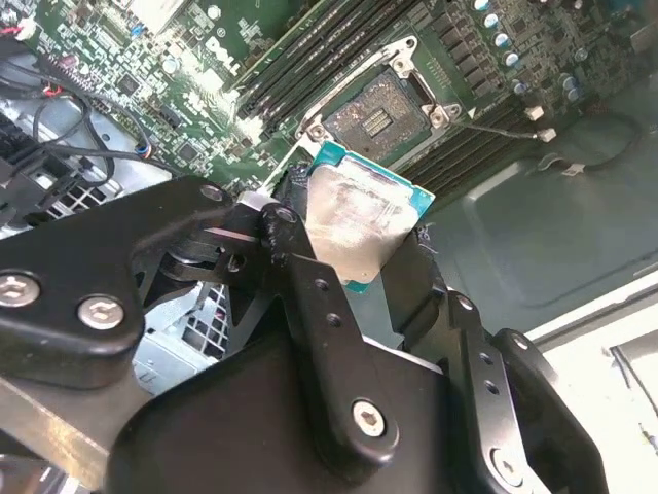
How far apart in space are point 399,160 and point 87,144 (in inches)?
9.06

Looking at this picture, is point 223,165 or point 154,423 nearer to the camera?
point 154,423

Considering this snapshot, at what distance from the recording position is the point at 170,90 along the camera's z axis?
277 mm

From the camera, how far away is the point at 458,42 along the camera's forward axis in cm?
25.6

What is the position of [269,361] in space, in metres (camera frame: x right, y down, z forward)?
(-0.010, 0.021, 0.072)

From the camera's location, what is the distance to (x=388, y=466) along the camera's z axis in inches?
2.51

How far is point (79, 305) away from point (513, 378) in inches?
3.83

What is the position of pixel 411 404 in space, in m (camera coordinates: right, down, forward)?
(0.016, 0.030, 0.077)

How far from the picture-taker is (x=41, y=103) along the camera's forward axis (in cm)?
28.3

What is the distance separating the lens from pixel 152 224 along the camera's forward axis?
0.084m

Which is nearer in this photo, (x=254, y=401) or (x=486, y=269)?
(x=254, y=401)

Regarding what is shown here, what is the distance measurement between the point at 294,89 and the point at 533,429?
0.796 feet

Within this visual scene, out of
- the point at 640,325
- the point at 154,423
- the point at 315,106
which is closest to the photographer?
the point at 154,423

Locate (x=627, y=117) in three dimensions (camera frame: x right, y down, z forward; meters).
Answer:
(0.189, -0.080, 0.253)

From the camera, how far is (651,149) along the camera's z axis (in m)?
0.231

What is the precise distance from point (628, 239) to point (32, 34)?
1.214 ft

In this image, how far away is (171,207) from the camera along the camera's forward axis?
0.299 feet

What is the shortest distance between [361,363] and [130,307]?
3.9cm

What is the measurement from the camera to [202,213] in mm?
95

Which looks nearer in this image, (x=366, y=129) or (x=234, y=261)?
(x=234, y=261)

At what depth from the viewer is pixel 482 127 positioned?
0.936ft

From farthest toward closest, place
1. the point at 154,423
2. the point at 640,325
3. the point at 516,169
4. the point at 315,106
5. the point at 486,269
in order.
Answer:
the point at 516,169, the point at 315,106, the point at 486,269, the point at 640,325, the point at 154,423
